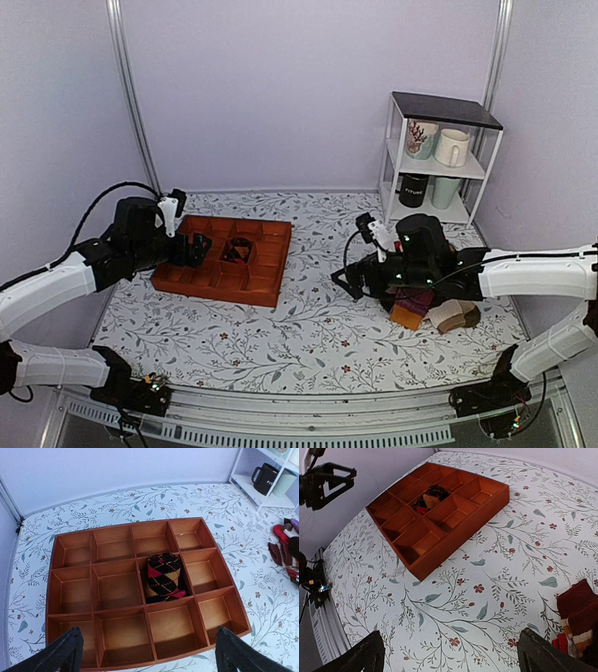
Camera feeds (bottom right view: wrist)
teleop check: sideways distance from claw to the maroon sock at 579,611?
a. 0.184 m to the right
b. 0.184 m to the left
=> a
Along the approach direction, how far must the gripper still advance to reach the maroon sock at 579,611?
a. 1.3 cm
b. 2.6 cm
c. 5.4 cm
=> c
